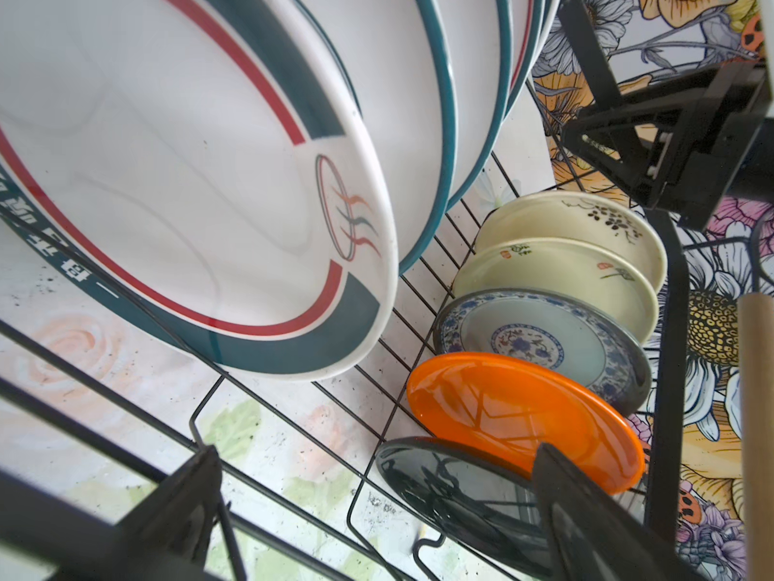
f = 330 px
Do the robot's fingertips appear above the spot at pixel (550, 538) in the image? Yes.
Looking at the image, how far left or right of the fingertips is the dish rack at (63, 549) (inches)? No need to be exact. Maybe 2 inches left.
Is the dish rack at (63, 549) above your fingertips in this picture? No.
